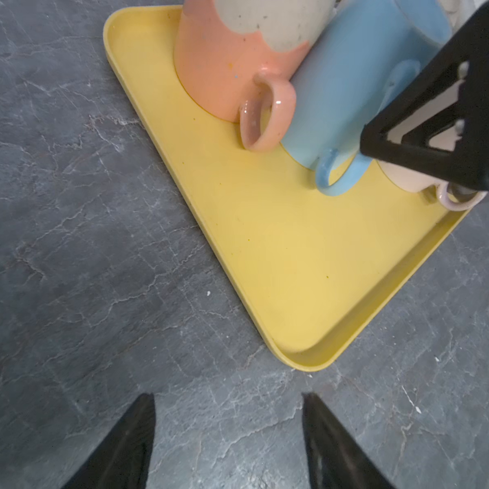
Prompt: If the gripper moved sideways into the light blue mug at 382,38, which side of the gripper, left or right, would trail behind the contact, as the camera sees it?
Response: left

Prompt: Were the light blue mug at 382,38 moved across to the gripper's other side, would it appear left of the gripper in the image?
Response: yes

